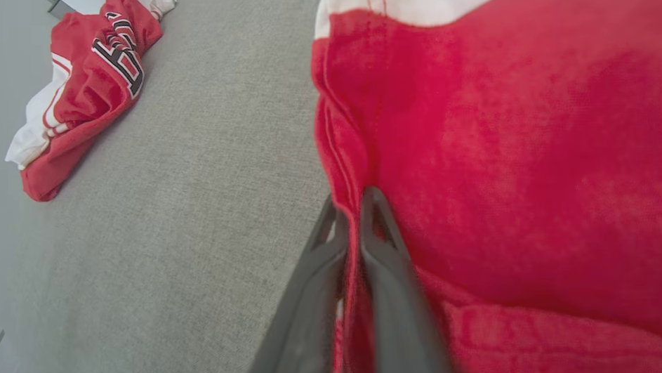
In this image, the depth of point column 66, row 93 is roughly 0.316 m.
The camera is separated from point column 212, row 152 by 0.206 m.
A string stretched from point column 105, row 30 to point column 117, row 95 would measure 0.086 m.
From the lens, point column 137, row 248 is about 0.219 m away.
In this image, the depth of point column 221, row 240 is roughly 0.173 m.
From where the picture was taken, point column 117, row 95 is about 0.311 m away.
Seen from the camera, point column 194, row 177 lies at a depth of 0.207 m.
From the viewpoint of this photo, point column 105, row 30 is 0.345 m away.
